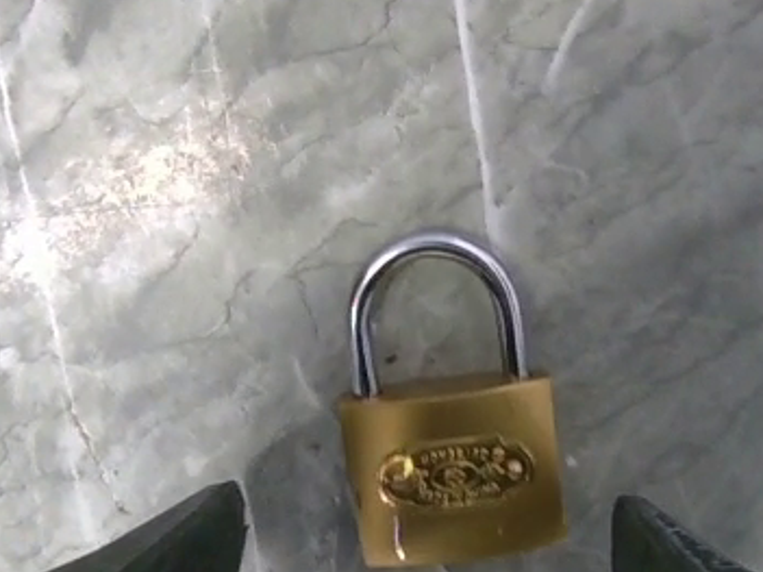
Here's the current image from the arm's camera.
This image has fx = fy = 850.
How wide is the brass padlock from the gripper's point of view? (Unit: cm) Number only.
4
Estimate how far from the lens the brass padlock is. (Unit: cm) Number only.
15
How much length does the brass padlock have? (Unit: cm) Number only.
6
